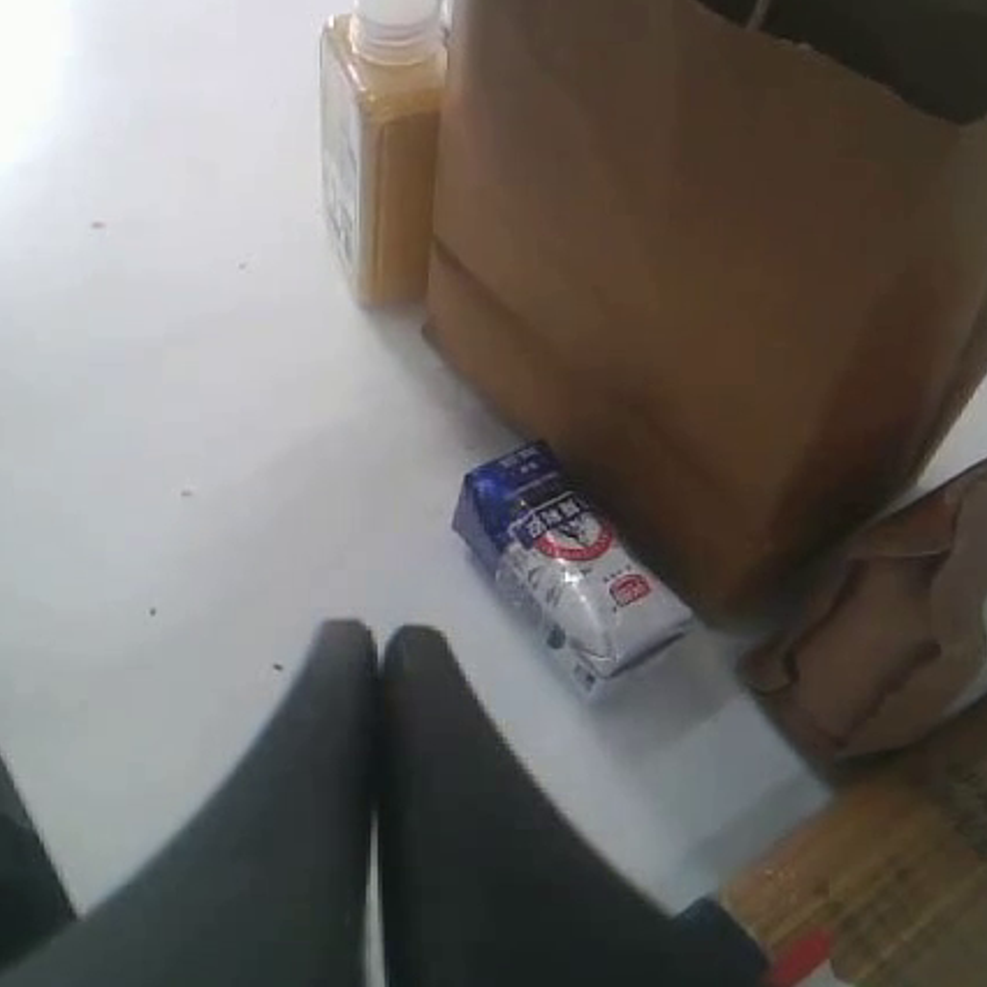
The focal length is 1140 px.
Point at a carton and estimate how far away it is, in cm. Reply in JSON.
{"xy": [571, 585], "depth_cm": 45.7}
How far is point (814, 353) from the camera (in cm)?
35.3
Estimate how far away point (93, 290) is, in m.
0.620
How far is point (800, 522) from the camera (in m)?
0.433
